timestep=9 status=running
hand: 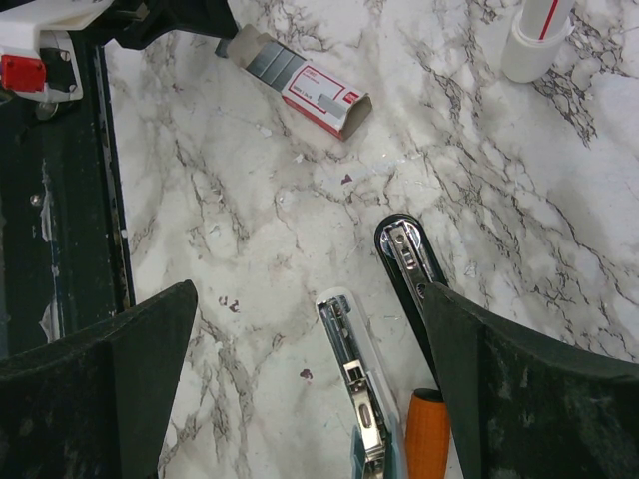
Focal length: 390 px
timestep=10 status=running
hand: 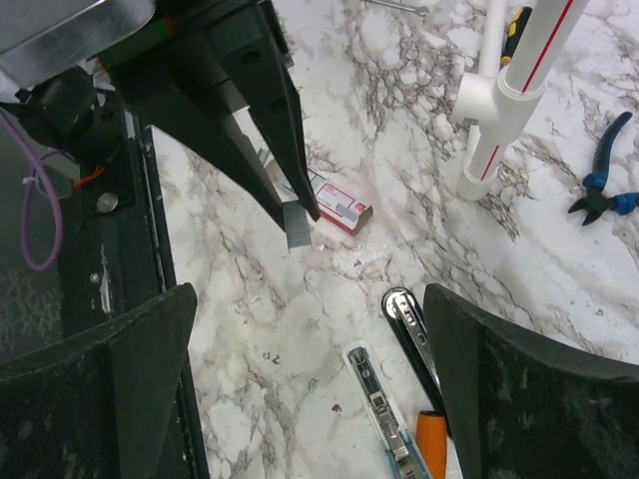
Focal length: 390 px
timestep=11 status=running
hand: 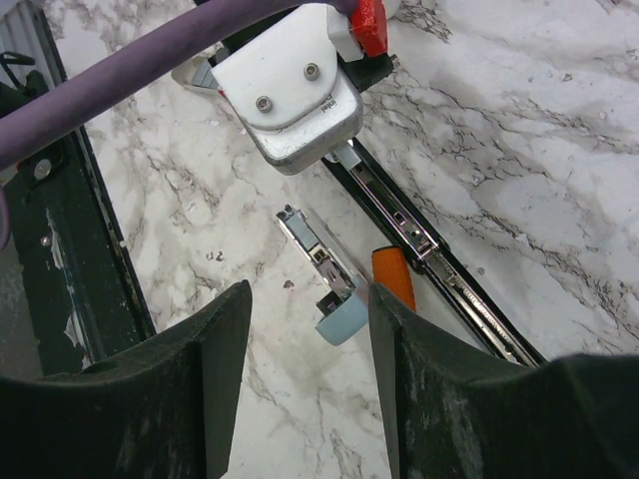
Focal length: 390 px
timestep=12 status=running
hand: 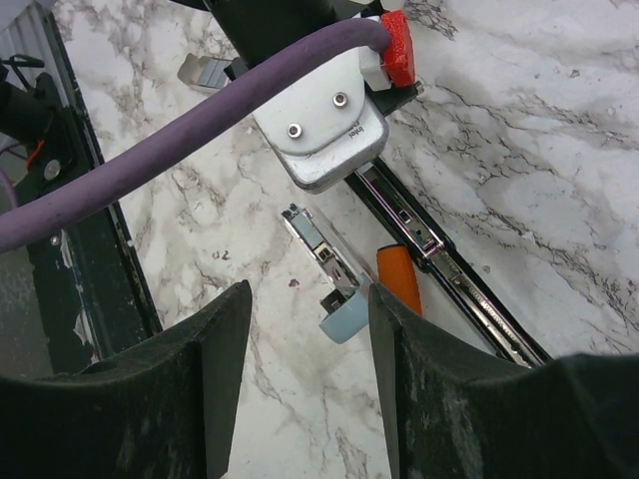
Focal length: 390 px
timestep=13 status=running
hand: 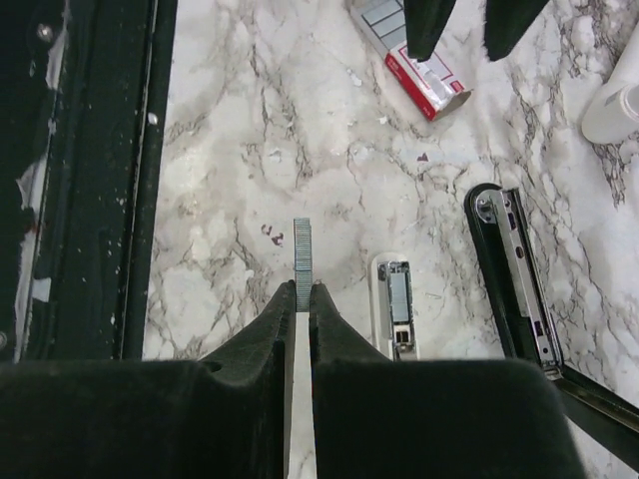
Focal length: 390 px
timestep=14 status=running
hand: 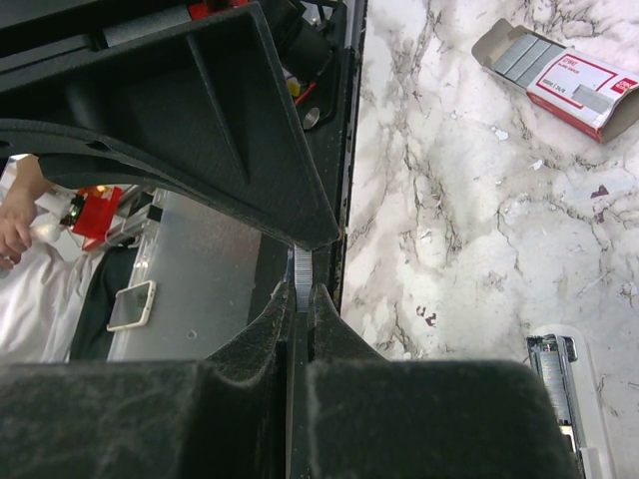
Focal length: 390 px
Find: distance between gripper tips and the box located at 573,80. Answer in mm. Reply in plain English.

Straight-line range from the fingertips to the box located at 573,80: 234 mm.

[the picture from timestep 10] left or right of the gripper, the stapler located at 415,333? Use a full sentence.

With respect to the fingers, the stapler located at 415,333 is located on the right.

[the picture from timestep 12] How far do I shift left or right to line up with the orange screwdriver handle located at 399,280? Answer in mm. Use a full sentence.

Relative to the jaws, the side-to-side position of the orange screwdriver handle located at 399,280 is 62 mm to the right.

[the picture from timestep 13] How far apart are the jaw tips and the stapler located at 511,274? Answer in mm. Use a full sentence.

Measured at the fingertips, my distance to the stapler located at 511,274 is 205 mm.

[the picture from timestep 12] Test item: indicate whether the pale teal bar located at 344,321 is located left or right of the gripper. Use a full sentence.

Relative to the gripper, the pale teal bar located at 344,321 is on the right.

